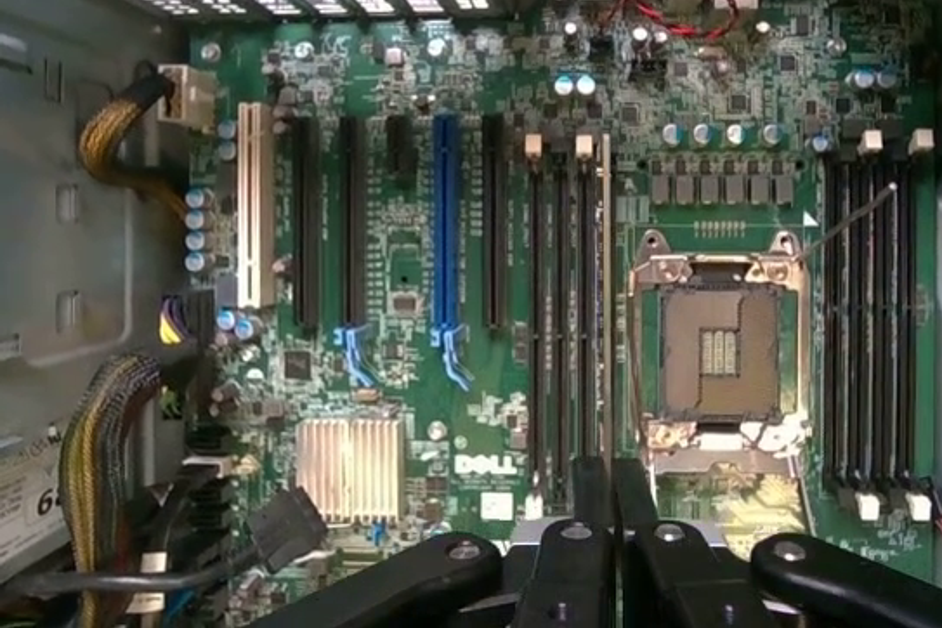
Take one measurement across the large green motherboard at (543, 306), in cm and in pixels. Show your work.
Physical span ≈ 30.3 cm
Edges: (222, 325), (932, 285)
Span in the image = √((932 − 222)² + (325 − 285)²) = 711 px
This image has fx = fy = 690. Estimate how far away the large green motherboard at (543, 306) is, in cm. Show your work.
Depth = focal length × physical span ÷ span in the image = 690 × 30.3 ÷ 711 = 29.4 cm
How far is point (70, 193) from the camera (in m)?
0.241
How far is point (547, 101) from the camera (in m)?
0.295
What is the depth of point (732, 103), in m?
0.291
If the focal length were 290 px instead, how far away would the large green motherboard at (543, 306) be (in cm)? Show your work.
Depth = focal length × physical span ÷ span in the image = 290 × 30.3 ÷ 711 = 12.4 cm
